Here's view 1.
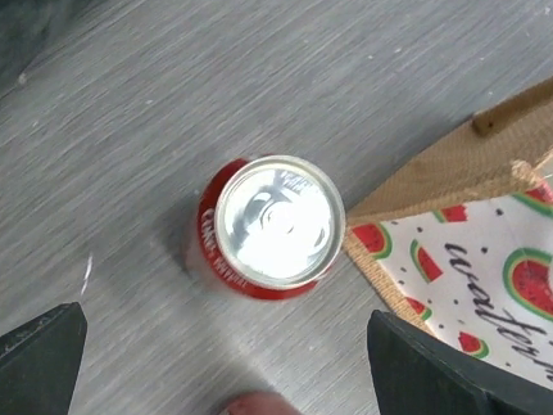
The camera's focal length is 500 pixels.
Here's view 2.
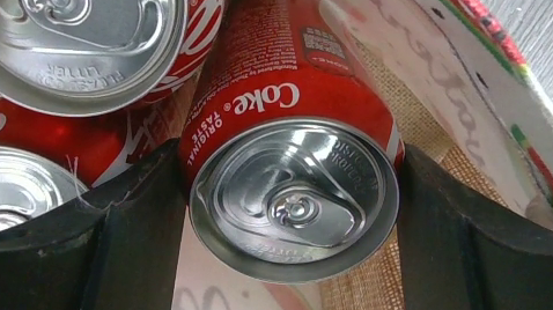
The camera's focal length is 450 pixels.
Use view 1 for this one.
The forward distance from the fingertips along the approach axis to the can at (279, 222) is 59 mm.
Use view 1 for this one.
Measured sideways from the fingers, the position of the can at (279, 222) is 21 mm right.
